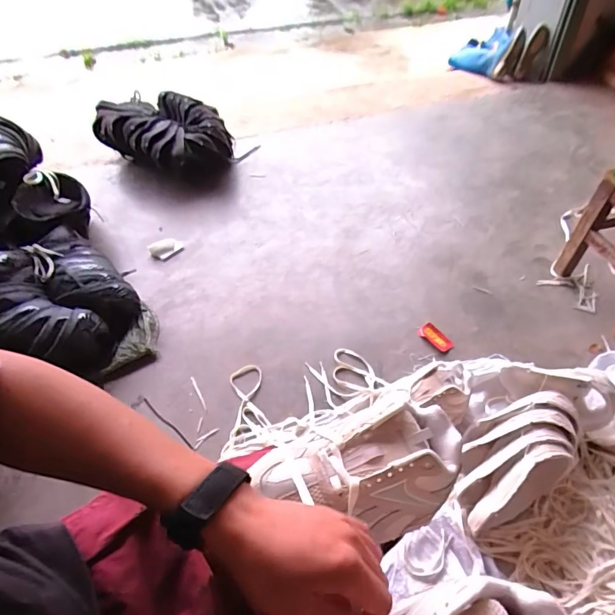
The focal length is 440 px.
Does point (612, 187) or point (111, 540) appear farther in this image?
point (612, 187)

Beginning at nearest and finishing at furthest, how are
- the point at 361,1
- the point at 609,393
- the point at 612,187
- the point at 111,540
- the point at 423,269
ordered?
1. the point at 111,540
2. the point at 609,393
3. the point at 612,187
4. the point at 423,269
5. the point at 361,1

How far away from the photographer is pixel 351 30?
2161mm

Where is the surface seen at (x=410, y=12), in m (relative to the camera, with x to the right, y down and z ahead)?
(0.522, -1.462, 2.276)

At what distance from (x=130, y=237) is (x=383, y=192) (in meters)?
0.779

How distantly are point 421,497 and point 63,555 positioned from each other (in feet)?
1.121

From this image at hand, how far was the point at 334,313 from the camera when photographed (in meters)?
1.169

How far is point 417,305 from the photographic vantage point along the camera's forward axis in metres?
1.173

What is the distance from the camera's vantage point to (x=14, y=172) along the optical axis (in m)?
1.137

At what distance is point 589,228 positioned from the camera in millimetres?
1085

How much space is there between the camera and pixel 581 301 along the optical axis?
1.156 m

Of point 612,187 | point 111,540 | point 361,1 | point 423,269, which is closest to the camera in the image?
point 111,540

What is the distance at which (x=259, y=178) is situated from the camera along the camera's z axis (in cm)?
147.2

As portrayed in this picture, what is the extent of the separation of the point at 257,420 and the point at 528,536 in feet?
1.946

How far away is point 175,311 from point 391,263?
0.610 metres

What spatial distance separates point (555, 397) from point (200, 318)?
0.850m

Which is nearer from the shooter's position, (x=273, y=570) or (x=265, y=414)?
(x=273, y=570)

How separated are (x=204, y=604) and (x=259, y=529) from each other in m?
0.137

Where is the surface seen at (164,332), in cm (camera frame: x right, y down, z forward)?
(-35.7, 6.7, 113.2)

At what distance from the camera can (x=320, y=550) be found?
0.291 meters

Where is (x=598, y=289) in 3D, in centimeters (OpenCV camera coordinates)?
(81.9, -5.0, 117.7)

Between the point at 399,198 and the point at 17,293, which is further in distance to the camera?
the point at 399,198

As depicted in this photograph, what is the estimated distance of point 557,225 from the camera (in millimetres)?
1363
